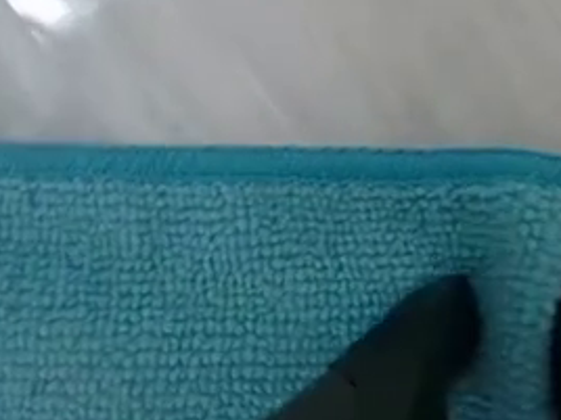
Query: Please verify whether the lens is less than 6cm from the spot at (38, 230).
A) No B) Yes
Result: A) No
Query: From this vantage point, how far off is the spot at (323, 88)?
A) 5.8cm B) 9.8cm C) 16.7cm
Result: B) 9.8cm
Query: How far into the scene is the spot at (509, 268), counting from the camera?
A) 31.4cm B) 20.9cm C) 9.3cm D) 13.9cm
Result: C) 9.3cm
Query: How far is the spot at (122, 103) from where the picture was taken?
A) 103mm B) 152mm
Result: A) 103mm
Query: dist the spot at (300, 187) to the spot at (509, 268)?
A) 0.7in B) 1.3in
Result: B) 1.3in
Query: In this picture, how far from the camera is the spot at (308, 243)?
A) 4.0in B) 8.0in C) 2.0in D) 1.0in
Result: A) 4.0in
